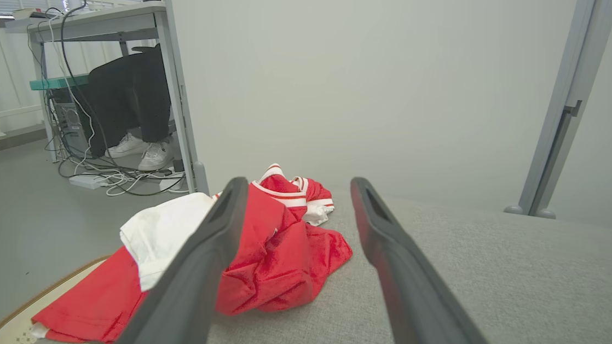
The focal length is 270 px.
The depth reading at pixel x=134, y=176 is 134.5 cm.
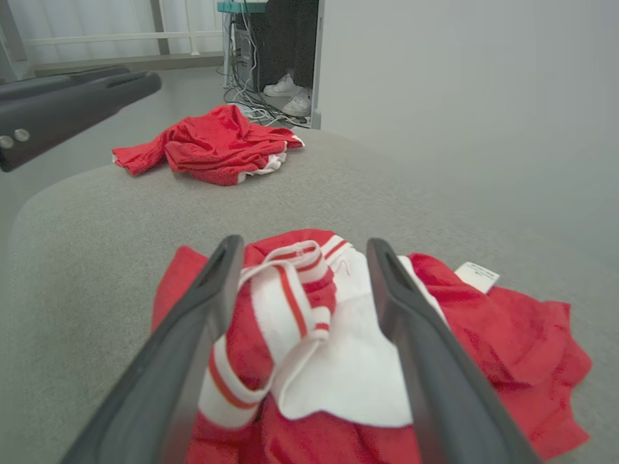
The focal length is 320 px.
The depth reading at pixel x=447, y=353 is 6.6 cm.
